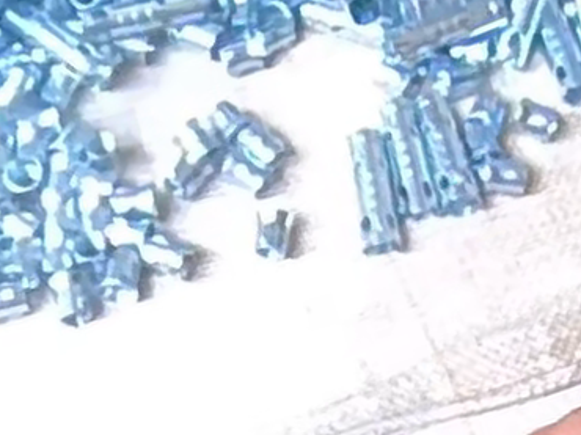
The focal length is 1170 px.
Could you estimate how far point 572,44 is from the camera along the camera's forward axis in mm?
367

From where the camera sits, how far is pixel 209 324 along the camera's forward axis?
326mm

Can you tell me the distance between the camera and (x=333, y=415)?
30.9cm

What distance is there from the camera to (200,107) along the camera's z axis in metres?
0.363

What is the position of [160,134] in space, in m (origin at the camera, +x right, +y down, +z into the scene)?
(-0.040, -0.025, 0.357)

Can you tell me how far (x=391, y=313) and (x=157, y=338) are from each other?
0.213 feet

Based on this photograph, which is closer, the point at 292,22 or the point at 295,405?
the point at 295,405

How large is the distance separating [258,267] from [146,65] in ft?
0.265

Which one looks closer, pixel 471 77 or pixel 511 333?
pixel 511 333

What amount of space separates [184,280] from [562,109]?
0.128m

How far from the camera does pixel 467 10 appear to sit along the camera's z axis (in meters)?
0.364

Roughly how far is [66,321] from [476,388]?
0.111 metres

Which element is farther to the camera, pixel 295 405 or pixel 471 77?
pixel 471 77

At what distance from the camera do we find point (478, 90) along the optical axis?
1.186 ft

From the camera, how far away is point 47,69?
0.356m

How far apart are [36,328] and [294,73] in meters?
0.114

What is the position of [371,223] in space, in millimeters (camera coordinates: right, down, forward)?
(23, 2, 333)

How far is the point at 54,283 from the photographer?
0.323m

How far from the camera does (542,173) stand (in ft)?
1.151

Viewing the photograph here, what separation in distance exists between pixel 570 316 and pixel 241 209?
0.095m

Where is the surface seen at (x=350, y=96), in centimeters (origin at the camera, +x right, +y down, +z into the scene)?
(1.9, -3.7, 36.0)
